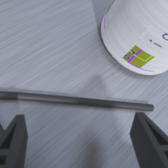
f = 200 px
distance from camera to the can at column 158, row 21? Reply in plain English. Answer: I'd say 11.8 cm.
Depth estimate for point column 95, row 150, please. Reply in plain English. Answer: Approximately 13.5 cm.
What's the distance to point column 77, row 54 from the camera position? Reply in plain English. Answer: Roughly 15.8 cm.
